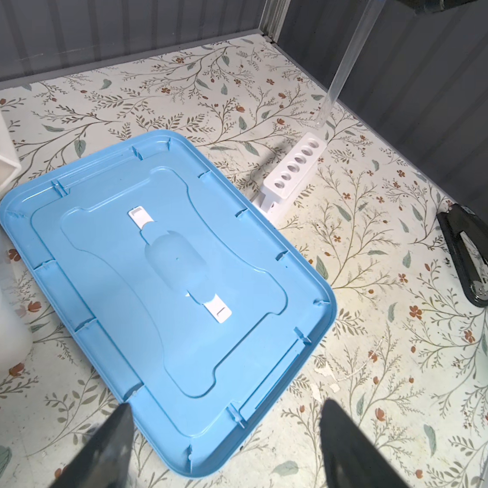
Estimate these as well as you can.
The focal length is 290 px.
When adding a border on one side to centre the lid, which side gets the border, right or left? left
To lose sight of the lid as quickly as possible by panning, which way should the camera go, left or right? right
